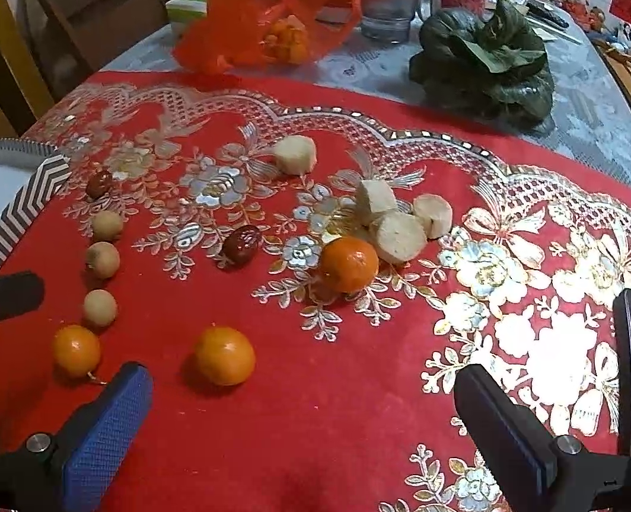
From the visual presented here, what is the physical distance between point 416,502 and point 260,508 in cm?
8.1

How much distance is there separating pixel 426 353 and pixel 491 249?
94 millimetres

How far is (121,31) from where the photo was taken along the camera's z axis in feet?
2.44

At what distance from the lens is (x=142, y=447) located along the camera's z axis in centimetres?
17.1

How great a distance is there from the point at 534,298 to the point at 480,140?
0.17 metres

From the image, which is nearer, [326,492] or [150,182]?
[326,492]

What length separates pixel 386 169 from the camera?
0.28 meters

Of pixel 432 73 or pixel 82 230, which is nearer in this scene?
pixel 82 230

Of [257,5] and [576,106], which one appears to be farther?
[576,106]

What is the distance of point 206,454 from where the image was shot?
171 mm

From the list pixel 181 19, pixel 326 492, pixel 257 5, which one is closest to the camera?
pixel 326 492

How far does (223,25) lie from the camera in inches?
13.61

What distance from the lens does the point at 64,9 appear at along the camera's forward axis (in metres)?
0.57

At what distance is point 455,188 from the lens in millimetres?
272

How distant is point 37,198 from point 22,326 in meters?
0.13

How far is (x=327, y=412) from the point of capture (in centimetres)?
18.4

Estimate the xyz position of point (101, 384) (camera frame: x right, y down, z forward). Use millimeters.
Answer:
(-136, 82, 193)

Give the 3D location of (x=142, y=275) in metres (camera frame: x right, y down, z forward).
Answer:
(-0.123, 0.014, 0.238)

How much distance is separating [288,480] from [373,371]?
0.08 meters

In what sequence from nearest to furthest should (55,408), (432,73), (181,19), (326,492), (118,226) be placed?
(326,492), (55,408), (118,226), (432,73), (181,19)

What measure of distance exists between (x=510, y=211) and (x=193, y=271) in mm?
243

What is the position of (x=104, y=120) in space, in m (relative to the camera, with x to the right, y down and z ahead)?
(-0.254, -0.165, 0.365)

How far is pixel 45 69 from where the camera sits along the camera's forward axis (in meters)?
0.68
